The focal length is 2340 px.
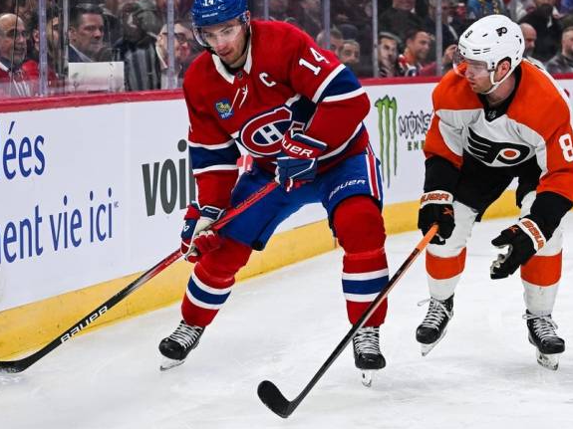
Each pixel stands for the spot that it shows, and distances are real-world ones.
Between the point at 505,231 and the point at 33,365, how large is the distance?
1807 mm

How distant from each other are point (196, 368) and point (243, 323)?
5.06 feet

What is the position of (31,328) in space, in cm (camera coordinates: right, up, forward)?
(-96, -43, 875)

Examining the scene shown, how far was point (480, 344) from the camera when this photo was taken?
8.58 metres

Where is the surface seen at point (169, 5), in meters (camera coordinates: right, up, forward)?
(-0.57, 1.02, 11.42)

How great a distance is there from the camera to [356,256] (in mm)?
7221

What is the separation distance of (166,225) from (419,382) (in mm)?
3268

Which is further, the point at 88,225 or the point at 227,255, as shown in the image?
the point at 88,225

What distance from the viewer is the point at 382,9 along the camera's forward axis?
14842 mm

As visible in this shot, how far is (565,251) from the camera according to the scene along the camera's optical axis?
12.9m

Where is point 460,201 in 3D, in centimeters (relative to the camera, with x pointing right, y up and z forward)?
(58, 4, 783)

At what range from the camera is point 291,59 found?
7.30 meters

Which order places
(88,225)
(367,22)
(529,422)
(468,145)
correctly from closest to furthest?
(529,422) → (468,145) → (88,225) → (367,22)

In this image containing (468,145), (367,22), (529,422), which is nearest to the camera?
(529,422)

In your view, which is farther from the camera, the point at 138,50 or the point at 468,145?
the point at 138,50

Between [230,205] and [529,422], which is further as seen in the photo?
[230,205]

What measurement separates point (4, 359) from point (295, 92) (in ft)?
5.56

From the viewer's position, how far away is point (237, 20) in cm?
712

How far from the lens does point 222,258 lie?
7753 millimetres

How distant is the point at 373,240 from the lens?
7.20 meters

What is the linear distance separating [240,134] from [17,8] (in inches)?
87.6

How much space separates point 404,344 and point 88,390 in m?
1.54

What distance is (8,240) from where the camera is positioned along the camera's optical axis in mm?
8434
